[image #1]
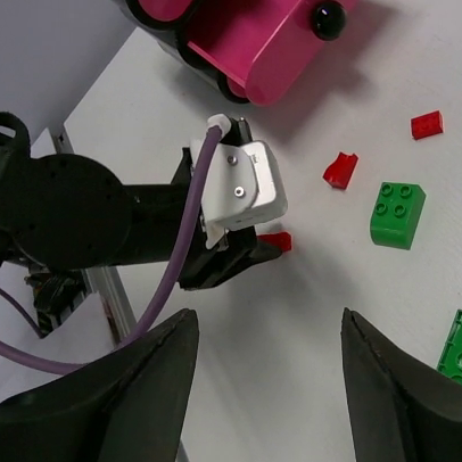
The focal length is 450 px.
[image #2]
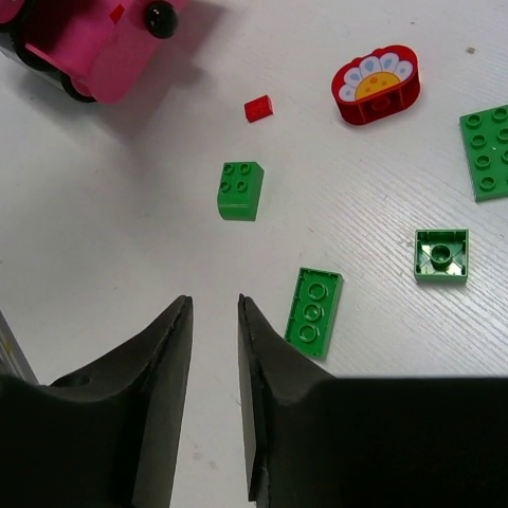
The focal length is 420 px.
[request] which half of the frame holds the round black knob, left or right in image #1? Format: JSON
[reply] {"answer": "right"}
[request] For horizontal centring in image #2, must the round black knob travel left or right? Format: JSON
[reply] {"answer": "right"}
